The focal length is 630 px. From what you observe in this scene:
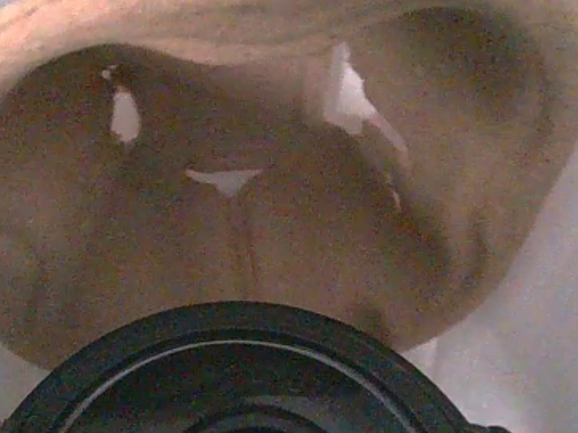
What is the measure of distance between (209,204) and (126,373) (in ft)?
0.22

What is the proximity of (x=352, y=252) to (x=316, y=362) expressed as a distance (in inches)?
2.26

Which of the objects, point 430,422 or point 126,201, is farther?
point 126,201

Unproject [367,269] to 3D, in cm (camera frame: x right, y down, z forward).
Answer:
(1.8, 1.3, 15.0)

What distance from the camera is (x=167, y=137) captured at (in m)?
0.15

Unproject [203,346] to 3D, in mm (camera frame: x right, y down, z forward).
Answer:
(-13, 20, 96)

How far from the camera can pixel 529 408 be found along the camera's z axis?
0.20 metres

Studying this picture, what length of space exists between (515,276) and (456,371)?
1.34 inches

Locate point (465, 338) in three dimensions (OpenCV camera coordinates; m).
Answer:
(0.054, 0.037, 0.195)

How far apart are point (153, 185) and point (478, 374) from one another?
117 mm

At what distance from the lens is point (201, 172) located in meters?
0.16

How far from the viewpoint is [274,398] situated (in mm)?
96

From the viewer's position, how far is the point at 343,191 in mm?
155

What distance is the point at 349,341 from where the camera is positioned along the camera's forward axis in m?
0.10

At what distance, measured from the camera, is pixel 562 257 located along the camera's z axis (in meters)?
0.20

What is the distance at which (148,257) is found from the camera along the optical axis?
146mm

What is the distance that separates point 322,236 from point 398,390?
0.06 m

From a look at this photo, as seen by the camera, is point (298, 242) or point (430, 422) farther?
point (298, 242)

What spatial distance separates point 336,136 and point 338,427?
0.266ft

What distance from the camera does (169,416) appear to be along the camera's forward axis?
0.09 meters
